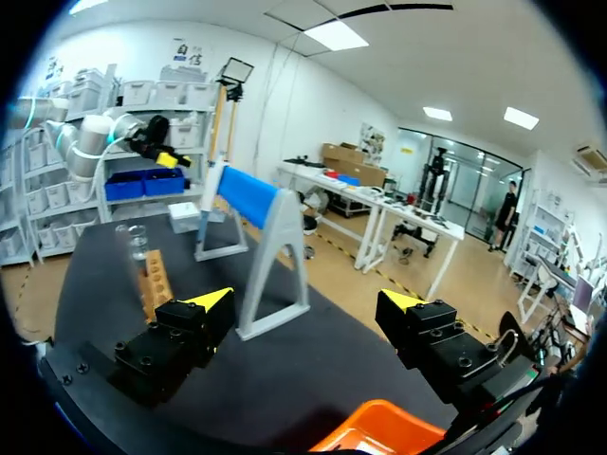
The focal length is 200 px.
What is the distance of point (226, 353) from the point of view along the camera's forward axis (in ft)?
0.891

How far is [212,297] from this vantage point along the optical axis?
8.2cm

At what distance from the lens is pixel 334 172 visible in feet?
7.543

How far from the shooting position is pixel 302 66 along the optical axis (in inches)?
96.42

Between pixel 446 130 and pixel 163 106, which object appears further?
pixel 446 130

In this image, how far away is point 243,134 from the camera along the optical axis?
7.739ft

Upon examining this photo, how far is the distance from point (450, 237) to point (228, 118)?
2.619 meters

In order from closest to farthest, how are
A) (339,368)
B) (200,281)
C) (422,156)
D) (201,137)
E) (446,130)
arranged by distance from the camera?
(339,368) → (200,281) → (201,137) → (446,130) → (422,156)

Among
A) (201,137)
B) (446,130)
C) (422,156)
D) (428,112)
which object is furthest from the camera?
(422,156)

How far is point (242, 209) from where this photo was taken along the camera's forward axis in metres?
0.337

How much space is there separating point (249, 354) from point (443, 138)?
5.982m

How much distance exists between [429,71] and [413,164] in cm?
344.1

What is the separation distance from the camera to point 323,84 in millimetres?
2868

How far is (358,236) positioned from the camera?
2.307m

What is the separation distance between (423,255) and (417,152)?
368.7cm

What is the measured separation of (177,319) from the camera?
5.8 centimetres

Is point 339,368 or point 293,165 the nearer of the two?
point 339,368

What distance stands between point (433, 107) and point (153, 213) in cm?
505.2

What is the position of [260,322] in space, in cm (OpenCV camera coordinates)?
(-9.0, 19.4, 34.1)

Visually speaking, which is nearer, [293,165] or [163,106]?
[163,106]

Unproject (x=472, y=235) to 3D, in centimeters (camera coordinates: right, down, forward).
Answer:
(432.0, 37.3, 389.9)

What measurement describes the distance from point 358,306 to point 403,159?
5.034 meters

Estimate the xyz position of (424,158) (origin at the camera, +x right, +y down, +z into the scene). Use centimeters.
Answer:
(327.0, -175.0, 471.9)
